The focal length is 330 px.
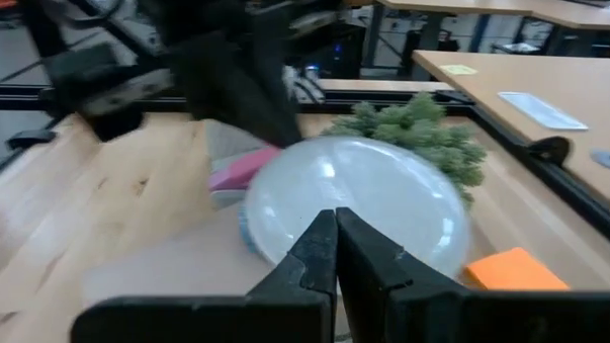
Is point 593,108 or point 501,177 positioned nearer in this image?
point 501,177

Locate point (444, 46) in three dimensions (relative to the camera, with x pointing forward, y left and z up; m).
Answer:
(2.451, -1.040, 0.936)

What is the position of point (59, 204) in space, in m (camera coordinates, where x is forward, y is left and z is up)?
(0.362, 0.276, -0.037)

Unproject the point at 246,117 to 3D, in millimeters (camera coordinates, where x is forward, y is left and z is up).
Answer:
(189, 34, 31)

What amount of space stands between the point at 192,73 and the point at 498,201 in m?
0.400

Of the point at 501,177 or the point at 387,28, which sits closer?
the point at 501,177

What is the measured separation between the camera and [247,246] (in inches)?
12.92

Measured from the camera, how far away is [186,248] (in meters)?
0.324

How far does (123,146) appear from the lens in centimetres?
46.9

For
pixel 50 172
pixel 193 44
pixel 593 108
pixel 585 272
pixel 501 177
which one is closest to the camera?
pixel 193 44

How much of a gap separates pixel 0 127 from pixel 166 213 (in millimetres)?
359

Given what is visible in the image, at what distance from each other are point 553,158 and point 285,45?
18.89 inches

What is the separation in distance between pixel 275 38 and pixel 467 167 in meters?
0.203

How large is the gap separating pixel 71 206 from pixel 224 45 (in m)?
0.303

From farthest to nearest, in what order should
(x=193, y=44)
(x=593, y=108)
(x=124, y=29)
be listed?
(x=593, y=108) → (x=124, y=29) → (x=193, y=44)

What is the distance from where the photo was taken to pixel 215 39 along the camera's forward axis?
0.175 meters

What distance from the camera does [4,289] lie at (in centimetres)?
27.3

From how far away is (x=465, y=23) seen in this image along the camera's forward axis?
304.7cm

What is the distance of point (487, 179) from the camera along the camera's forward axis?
45.7 centimetres

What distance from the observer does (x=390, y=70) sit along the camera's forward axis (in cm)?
282.7

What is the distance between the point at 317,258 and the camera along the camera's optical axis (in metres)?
0.071

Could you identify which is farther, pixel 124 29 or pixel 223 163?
pixel 124 29

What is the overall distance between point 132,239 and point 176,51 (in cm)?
23.1
